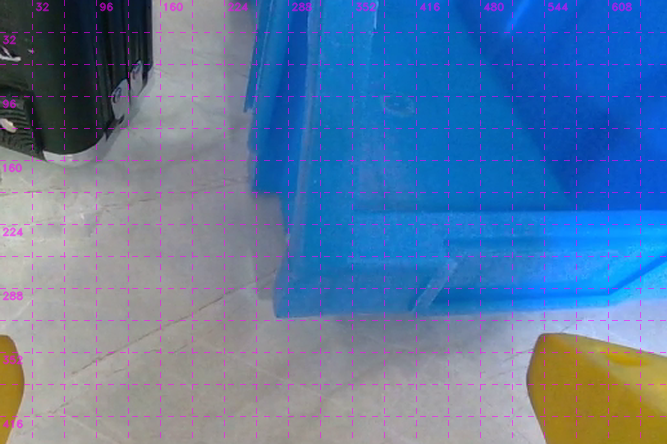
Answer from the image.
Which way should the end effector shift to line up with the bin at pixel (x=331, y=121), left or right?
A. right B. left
A
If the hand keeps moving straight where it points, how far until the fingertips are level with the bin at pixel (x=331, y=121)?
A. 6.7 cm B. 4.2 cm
B
